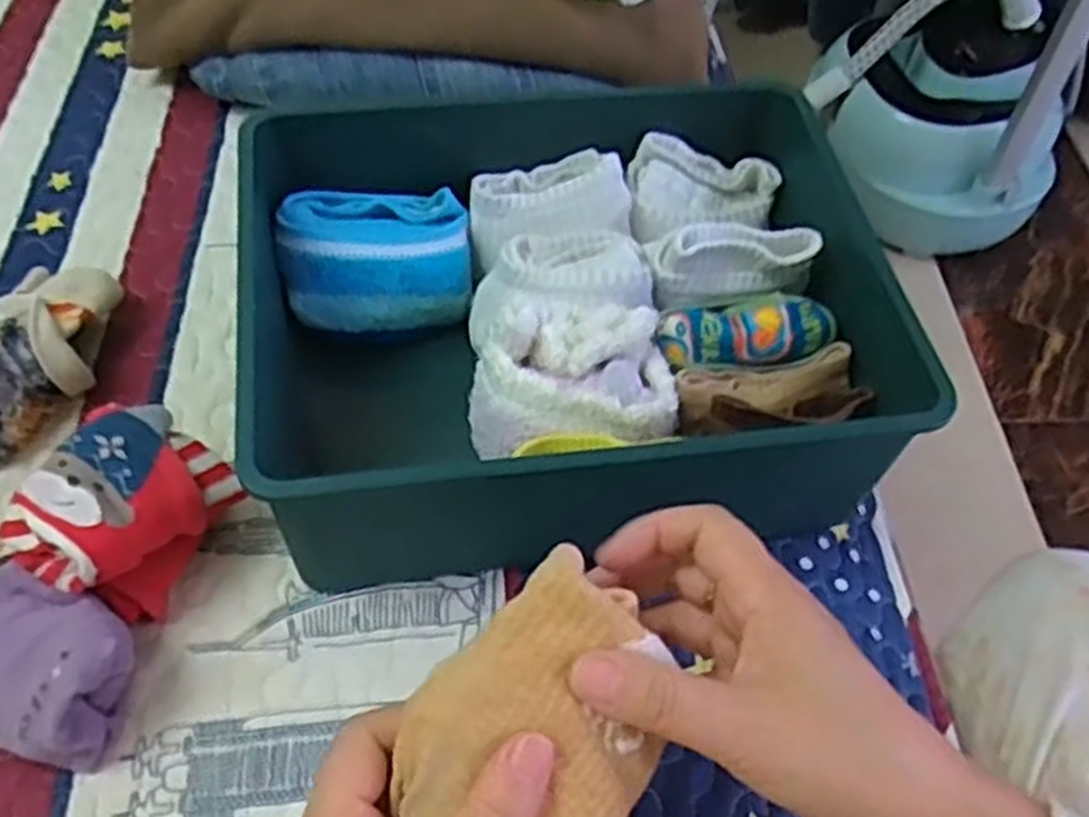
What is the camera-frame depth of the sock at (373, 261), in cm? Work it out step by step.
Edge pixels: (278, 261), (472, 261)
Real size across the view ≈ 10.7 cm
Apparent size = 472 − 278 = 194 px
Focal length ≈ 960 px
Distance from the camera = focal length × real size ÷ apparent size = 960 × 10.7 ÷ 194 = 52.9 cm
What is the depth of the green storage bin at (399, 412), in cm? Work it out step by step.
Edge pixels: (234, 430), (955, 389)
Real size across the view ≈ 37.2 cm
Apparent size = √((955 − 234)² + (430 − 389)²) = 722 px
Distance from the camera = focal length × real size ÷ apparent size = 960 × 37.2 ÷ 722 = 49.5 cm
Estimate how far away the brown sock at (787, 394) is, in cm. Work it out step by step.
Edge pixels: (680, 427), (874, 393)
Real size across the view ≈ 9.6 cm
Apparent size = √((874 − 680)² + (427 − 393)²) = 197 px
Distance from the camera = focal length × real size ÷ apparent size = 960 × 9.6 ÷ 197 = 46.8 cm
